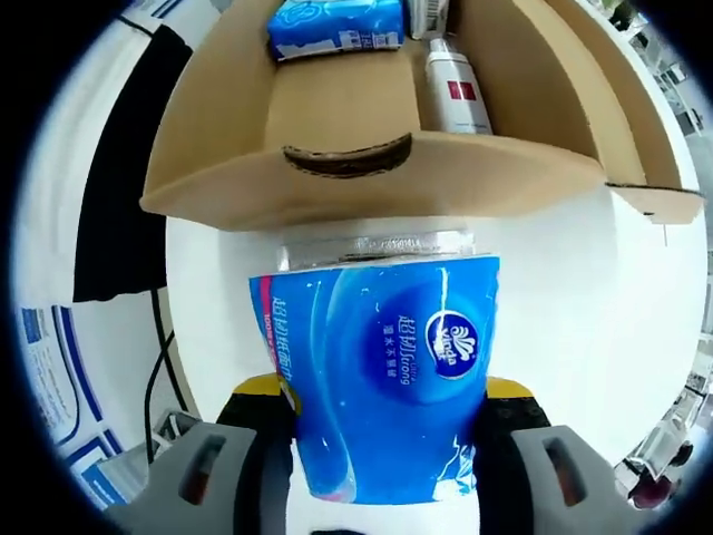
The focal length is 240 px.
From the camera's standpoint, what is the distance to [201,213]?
0.074 meters

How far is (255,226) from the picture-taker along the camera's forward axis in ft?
0.407

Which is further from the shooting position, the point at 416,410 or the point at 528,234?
the point at 528,234

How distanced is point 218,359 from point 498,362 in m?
0.209

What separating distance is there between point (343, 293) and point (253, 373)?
0.130 metres

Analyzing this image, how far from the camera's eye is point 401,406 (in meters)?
0.068

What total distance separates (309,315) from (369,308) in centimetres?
2.0

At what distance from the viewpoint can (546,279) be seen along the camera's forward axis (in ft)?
0.433

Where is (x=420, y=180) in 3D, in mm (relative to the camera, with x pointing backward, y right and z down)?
(-65, 14, -28)

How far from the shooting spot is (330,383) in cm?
7.1

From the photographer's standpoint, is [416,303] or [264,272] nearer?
[416,303]

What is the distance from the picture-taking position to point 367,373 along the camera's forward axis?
7.0 centimetres

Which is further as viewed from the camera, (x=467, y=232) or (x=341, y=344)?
(x=467, y=232)

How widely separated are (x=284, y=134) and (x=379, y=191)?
0.108m

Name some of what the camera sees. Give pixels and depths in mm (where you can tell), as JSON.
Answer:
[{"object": "wipes", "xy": [334, 25]}, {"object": "blue tissue pack", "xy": [384, 379], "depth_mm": 69}, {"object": "bottle", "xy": [451, 95], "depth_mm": 97}, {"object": "desk", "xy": [579, 290]}]

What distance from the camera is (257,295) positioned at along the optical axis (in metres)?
0.078

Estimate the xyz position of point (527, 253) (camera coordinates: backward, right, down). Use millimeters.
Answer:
(-132, 102, -13)

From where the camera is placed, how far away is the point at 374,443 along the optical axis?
69mm
